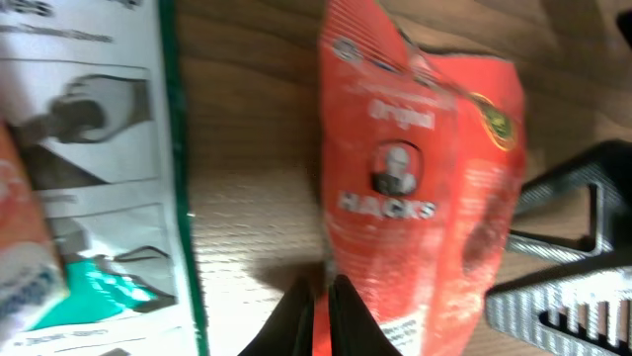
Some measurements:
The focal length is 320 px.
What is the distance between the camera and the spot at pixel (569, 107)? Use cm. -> roughly 18.0 cm
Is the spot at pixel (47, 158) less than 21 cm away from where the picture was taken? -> yes
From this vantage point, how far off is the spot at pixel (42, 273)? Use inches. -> roughly 3.6 in
